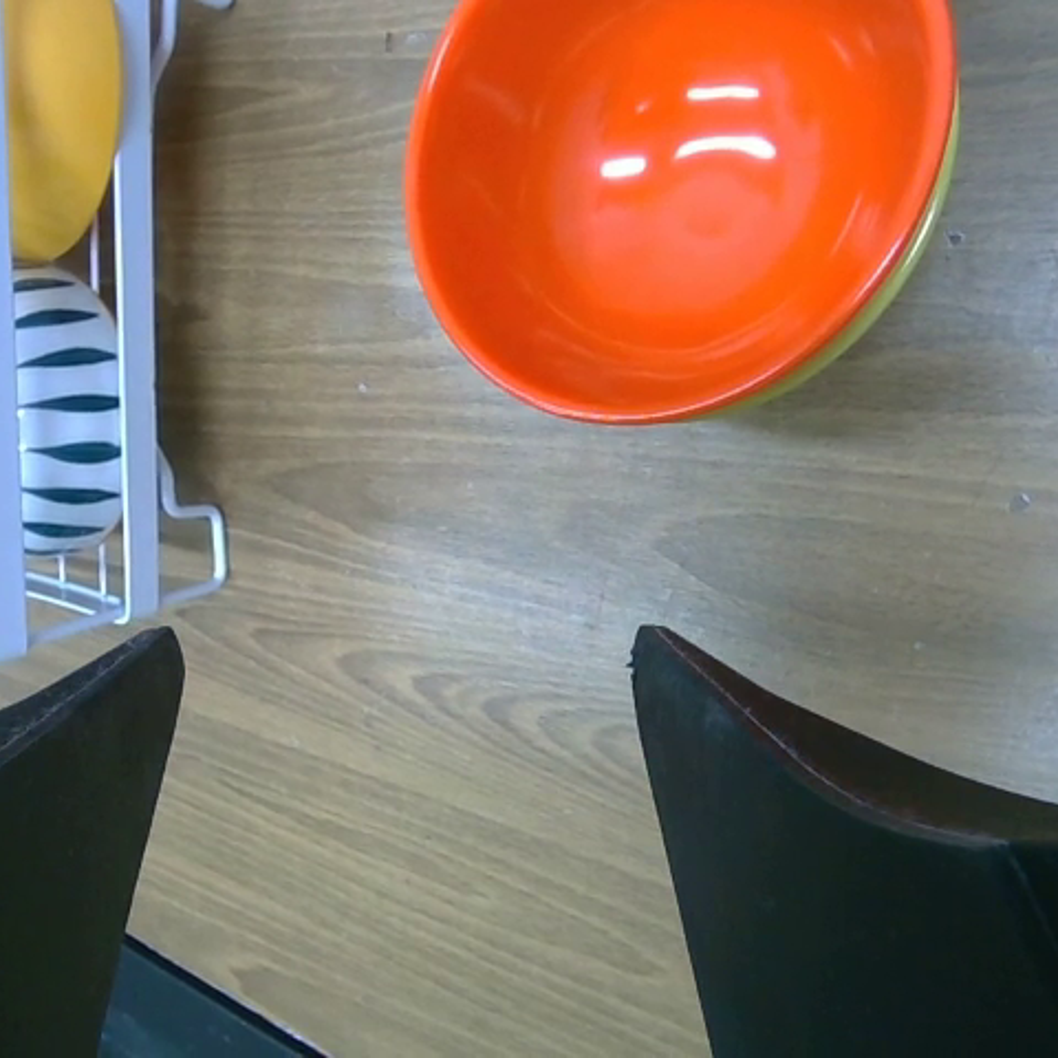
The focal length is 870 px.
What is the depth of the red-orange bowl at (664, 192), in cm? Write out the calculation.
Real span ~ 10.7 cm
Edge pixels: (408, 211), (924, 211)
Span in the image = 924 - 408 = 516 px
Depth = focal length * real span / span in the image = 870 * 10.7 / 516 = 18.0 cm
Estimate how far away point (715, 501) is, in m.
0.253
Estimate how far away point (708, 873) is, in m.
0.108
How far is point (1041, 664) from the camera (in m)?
0.215
